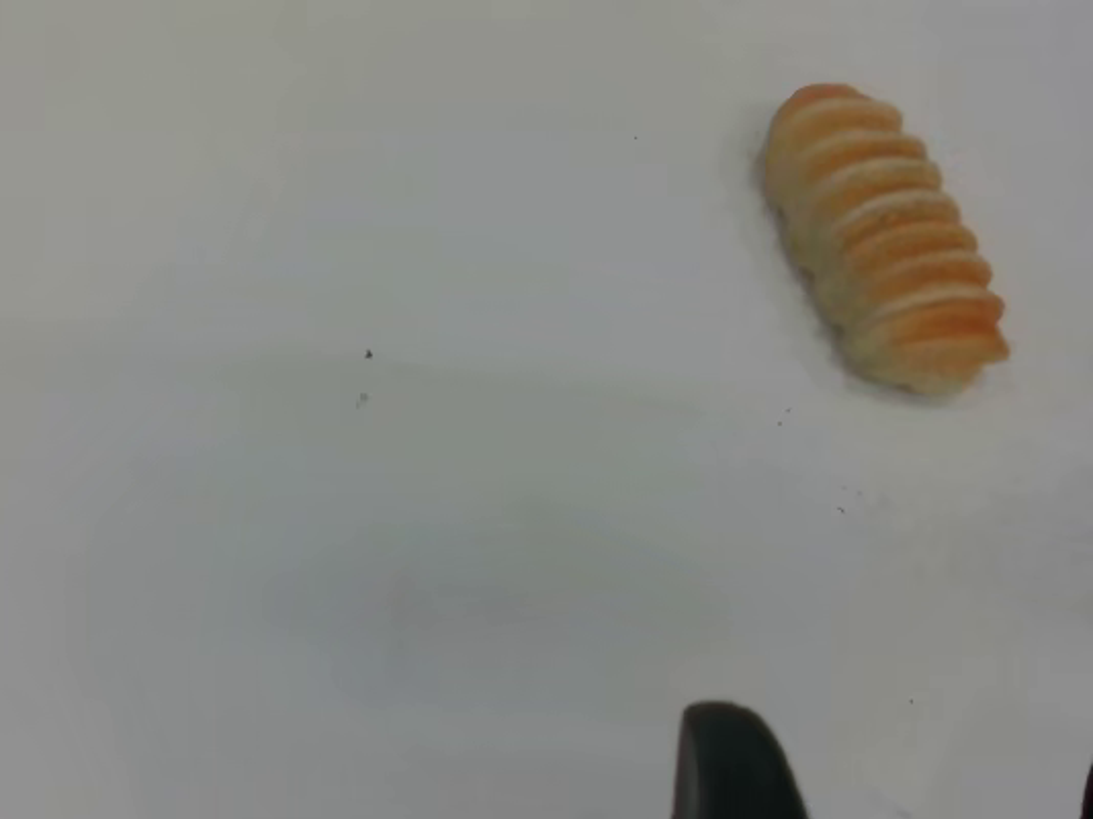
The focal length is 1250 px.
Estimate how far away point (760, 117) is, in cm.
56.6
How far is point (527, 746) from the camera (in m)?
0.430
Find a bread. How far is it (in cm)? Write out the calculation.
Location: (887, 234)
Edge pixels: (798, 93), (959, 390)
Size in pixels = sqrt((959 - 798)^2 + (390 - 93)^2) = 338 px
True size ≈ 14.5 cm
Depth = focal length * true size / size in pixels = 1250 * 14.5 / 338 = 53.6 cm
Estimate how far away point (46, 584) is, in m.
0.457
